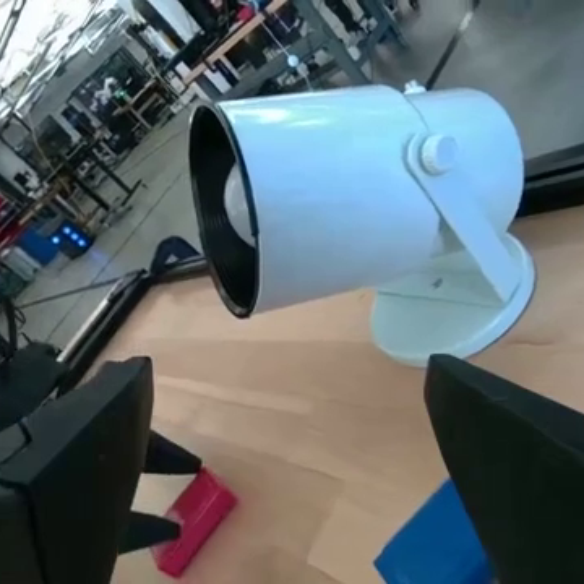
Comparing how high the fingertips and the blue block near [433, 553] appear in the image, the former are higher.
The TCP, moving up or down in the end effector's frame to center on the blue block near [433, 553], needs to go 120 millimeters down.
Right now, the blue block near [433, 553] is 152 millimeters from the gripper tips.
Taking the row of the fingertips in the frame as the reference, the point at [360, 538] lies below it.
